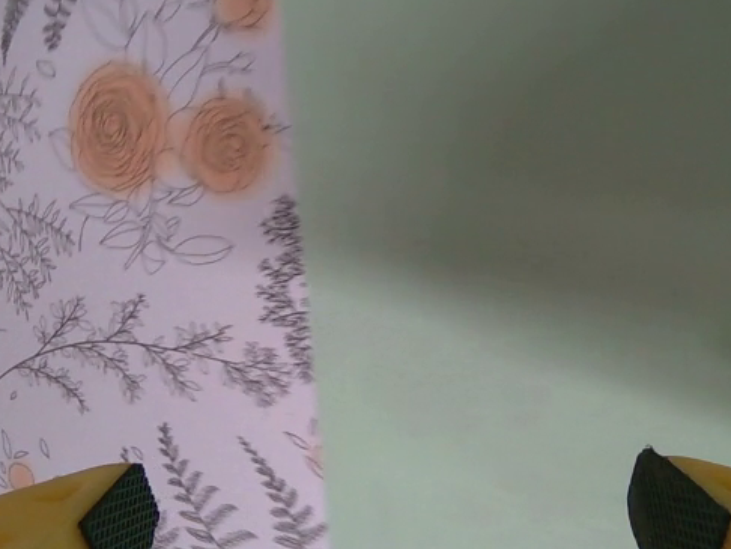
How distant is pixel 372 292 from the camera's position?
0.494 ft

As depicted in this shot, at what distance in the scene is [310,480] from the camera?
16.3 cm

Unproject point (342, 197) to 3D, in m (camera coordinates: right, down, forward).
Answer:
(-0.006, -0.020, 0.152)

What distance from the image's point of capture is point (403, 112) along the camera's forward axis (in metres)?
0.143

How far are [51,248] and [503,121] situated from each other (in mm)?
152

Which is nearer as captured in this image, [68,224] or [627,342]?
[627,342]

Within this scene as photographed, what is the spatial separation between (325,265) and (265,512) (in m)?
0.074

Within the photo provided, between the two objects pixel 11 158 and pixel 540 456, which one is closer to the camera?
pixel 540 456

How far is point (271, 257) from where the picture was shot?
162mm

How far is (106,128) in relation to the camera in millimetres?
183

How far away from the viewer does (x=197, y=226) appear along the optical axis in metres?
0.172

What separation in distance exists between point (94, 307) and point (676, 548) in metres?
0.174

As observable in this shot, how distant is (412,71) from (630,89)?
50mm

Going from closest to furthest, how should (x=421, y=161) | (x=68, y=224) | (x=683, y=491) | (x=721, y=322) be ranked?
(x=683, y=491) < (x=721, y=322) < (x=421, y=161) < (x=68, y=224)

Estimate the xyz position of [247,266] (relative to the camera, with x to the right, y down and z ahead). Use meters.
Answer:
(-0.033, -0.002, 0.166)

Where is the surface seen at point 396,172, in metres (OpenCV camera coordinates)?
(0.008, -0.025, 0.145)

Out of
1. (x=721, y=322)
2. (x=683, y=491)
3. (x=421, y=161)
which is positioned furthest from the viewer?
(x=421, y=161)

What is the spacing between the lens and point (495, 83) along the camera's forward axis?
0.133m

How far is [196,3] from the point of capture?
0.166 metres

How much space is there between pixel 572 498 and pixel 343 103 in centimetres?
11.0

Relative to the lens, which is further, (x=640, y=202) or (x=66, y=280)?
(x=66, y=280)

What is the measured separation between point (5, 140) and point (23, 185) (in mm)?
18

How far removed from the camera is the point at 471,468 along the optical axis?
0.471 ft
